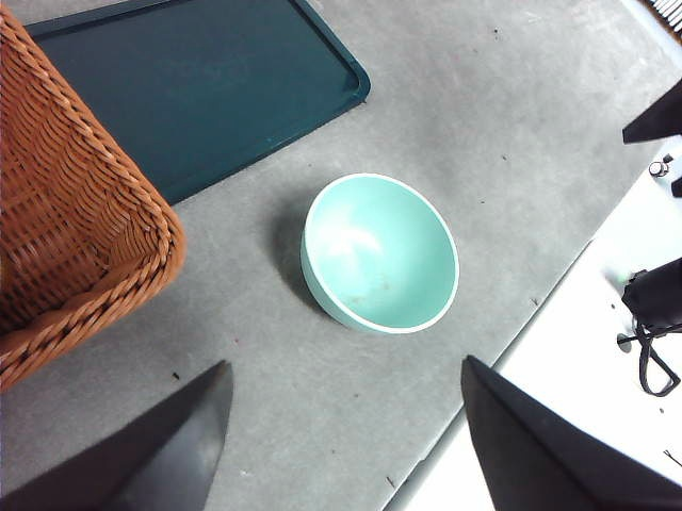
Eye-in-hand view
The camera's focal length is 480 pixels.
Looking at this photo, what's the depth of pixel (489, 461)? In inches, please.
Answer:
4.1 inches
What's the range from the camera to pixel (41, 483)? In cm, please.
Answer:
7.2 centimetres
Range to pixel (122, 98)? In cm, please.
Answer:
35.2 centimetres
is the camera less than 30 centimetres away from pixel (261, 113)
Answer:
nope
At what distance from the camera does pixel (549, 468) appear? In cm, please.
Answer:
7.8 centimetres
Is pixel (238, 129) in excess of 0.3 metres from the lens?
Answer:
yep
